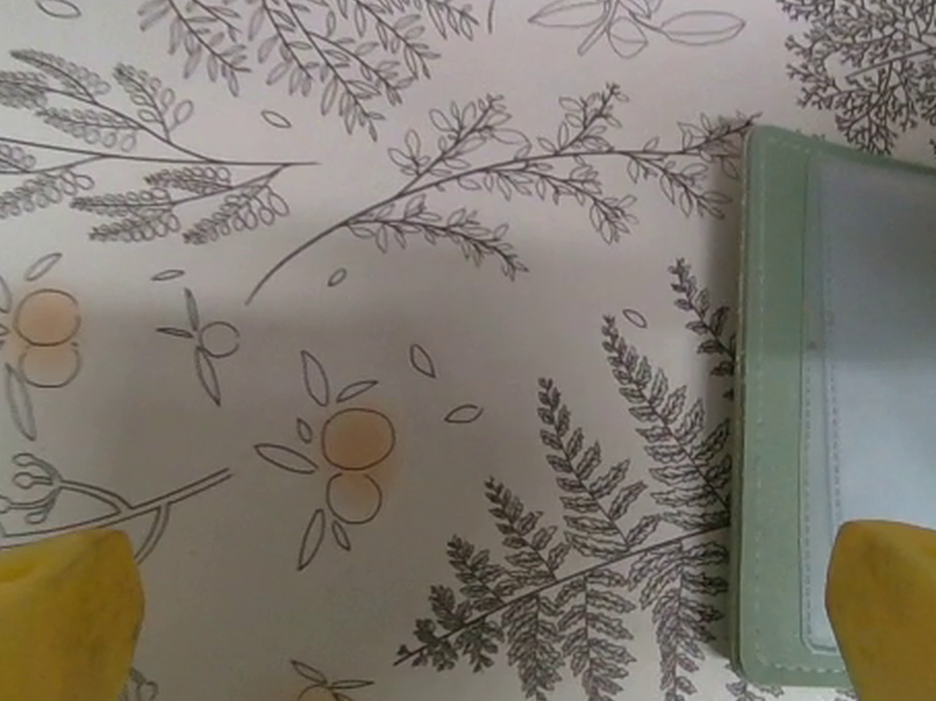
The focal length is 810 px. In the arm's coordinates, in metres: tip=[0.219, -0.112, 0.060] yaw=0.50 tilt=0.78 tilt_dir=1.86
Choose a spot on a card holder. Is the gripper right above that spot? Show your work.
Card holder: pixel (918, 370)
Spot straight below the gripper: (427, 549)
Offset right in the picture ≈ 0.100 m
Offset up in the picture ≈ 0.032 m
Picture right, in the arm's axes = (cos(yaw), sin(yaw)) = (cos(0.50), sin(0.50)) = (0.878, 0.479)
Picture up, in the arm's axes = (-sin(yaw), cos(yaw)) = (-0.479, 0.878)
Move = offset right × picture right + offset up × picture up = 0.100 × (0.878, 0.479) + 0.032 × (-0.479, 0.878) = (0.072, 0.076) m
Target = tip + move = (0.219, -0.112) + (0.072, 0.076) = (0.291, -0.036) m
Distance to move = √(0.072² + 0.076²) = 0.105 m
Lined up (within 0.02 m)? 0.105 ≥ 0.02, so no
